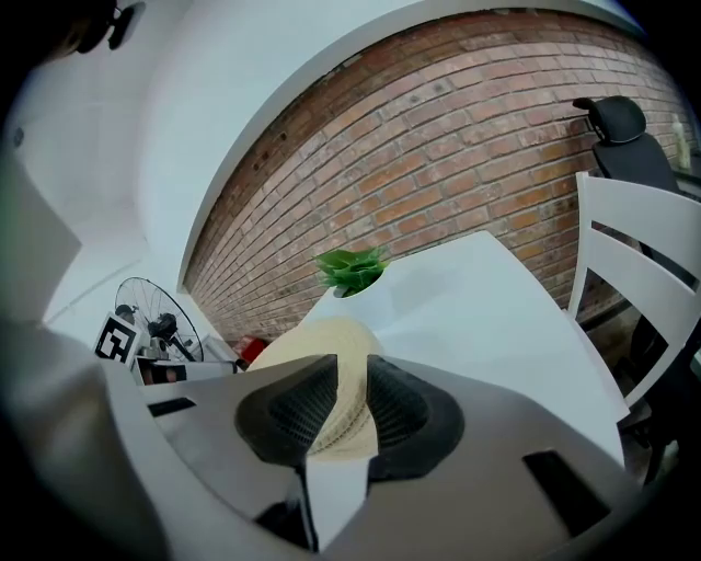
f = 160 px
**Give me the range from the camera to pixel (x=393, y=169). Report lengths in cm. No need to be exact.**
Approximately 47 cm.

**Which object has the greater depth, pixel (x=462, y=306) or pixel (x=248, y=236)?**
I think pixel (x=248, y=236).

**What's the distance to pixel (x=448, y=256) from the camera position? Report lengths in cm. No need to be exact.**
Approximately 41 cm.

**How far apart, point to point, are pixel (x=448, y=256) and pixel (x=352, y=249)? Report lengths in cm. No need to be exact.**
~36 cm

